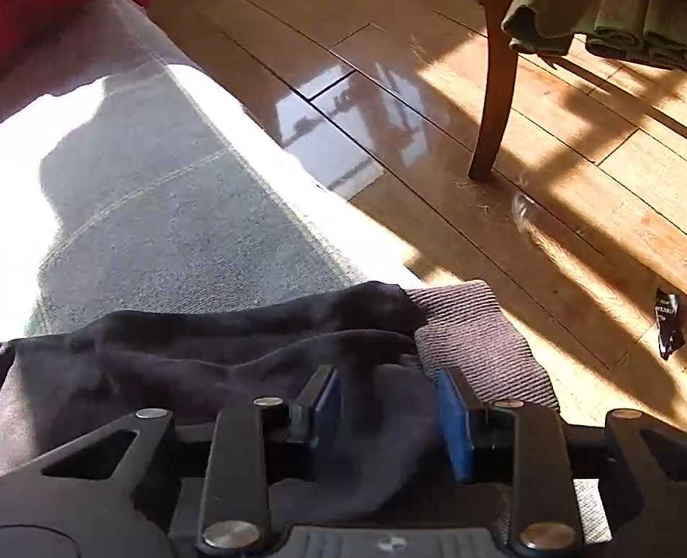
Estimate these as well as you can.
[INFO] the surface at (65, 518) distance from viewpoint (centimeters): 5.6
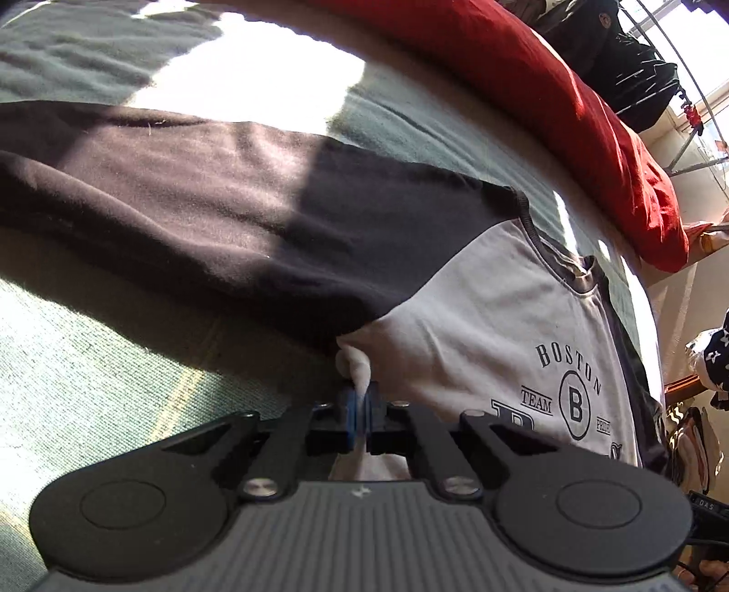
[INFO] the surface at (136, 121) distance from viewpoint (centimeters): 16.3
